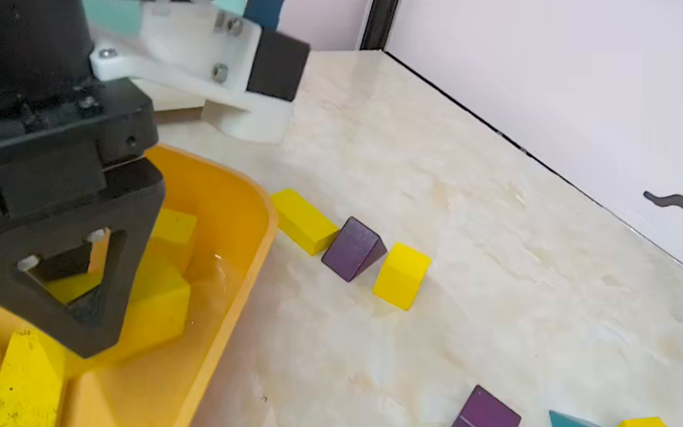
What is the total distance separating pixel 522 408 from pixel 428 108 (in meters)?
0.424

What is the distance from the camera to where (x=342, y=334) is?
0.355 m

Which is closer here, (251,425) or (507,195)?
(251,425)

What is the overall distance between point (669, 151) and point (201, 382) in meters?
0.574

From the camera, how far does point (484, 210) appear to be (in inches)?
20.87

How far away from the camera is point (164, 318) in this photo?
27.6 centimetres

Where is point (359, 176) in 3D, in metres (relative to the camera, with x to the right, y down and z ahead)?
(0.016, -0.035, 0.518)

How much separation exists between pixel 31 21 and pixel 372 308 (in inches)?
11.28

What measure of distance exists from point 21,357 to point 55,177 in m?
0.159

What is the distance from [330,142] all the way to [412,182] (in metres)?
0.096

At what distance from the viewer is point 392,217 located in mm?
477

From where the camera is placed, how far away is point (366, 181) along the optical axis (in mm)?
515

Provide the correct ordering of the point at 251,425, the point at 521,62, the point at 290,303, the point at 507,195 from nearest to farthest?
the point at 251,425
the point at 290,303
the point at 507,195
the point at 521,62

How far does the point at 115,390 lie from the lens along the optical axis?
0.905 ft

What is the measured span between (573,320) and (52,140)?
0.413m

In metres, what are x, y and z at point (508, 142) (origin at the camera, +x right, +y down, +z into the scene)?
(0.231, -0.093, 0.727)

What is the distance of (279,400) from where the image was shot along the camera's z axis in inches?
11.93

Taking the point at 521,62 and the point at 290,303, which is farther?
the point at 521,62

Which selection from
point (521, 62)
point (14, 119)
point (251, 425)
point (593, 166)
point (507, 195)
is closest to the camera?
point (14, 119)

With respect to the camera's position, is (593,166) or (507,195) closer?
(507,195)

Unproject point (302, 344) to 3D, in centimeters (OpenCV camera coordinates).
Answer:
(-2.6, 7.9, 34.0)

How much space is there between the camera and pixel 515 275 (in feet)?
1.513

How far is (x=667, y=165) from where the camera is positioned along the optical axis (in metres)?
0.590
